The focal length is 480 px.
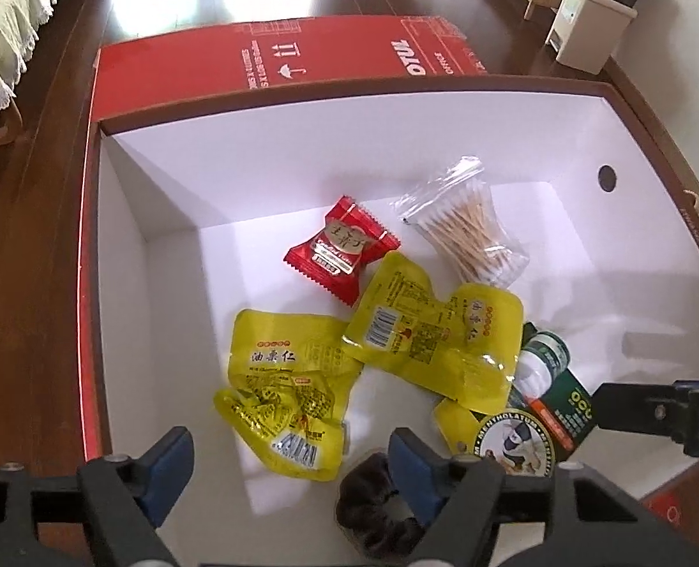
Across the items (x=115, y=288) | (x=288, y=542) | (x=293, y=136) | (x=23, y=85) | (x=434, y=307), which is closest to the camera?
(x=115, y=288)

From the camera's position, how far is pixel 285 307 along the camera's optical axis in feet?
0.988

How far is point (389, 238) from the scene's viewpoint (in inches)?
13.03

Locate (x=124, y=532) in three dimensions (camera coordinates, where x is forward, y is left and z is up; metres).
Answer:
(0.062, 0.035, -0.040)

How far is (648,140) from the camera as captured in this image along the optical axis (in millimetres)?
273

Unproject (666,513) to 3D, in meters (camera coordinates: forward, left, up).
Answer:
(0.267, -0.246, -0.163)

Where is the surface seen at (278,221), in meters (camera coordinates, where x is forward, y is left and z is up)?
(0.330, 0.050, 0.044)

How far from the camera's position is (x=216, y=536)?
22.9 cm

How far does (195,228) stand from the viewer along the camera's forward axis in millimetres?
317

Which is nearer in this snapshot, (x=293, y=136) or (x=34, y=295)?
(x=293, y=136)

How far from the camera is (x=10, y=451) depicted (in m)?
0.770

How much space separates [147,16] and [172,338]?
5.975 feet

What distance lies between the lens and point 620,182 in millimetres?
307

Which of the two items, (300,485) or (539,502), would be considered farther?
(300,485)

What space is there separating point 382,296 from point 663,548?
25.3cm

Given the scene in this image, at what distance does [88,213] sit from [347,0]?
1.966 meters

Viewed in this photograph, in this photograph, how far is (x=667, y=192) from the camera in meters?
0.263

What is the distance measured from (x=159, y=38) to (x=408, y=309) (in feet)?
1.250

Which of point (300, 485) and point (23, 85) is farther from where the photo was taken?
point (23, 85)

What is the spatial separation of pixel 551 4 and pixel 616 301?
2119 millimetres

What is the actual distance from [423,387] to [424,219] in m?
0.119

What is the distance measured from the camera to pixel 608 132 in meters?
0.304

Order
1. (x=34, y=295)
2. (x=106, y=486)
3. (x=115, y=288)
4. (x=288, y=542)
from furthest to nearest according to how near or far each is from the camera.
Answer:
(x=34, y=295)
(x=288, y=542)
(x=115, y=288)
(x=106, y=486)
